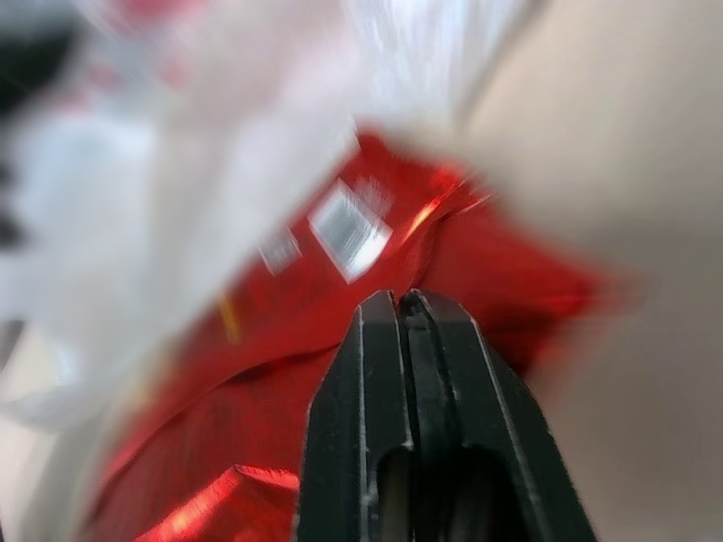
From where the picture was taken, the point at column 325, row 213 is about 15 cm away.
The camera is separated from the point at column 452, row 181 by 12 cm.
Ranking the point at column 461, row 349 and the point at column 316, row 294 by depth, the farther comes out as the point at column 316, row 294.
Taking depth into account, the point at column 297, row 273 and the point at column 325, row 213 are 2 cm apart.
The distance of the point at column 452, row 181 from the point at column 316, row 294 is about 5 cm.
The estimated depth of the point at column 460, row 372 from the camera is 6 cm.
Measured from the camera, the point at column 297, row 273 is 15 cm away.
